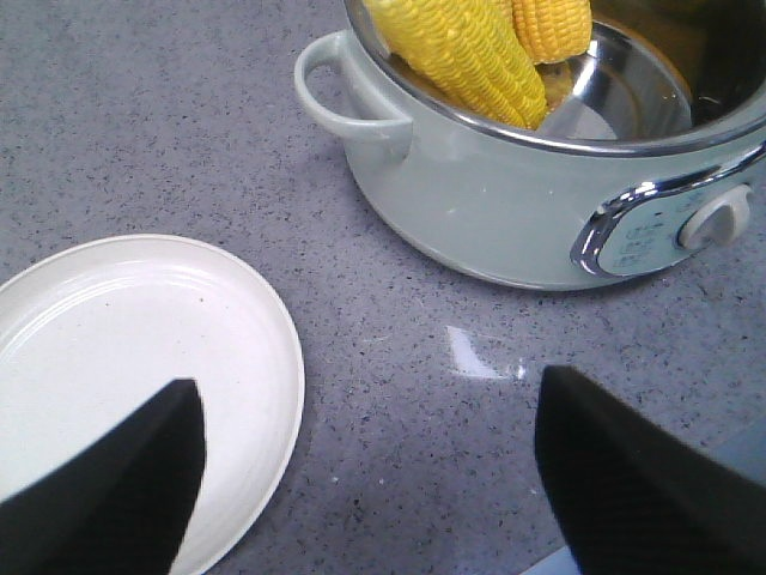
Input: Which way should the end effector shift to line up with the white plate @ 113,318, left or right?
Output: It's left for the white plate @ 113,318.
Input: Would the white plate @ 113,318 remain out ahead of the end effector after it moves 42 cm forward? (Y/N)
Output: N
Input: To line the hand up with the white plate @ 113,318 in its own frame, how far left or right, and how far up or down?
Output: It's 14.3 cm to the left and 8.2 cm down.
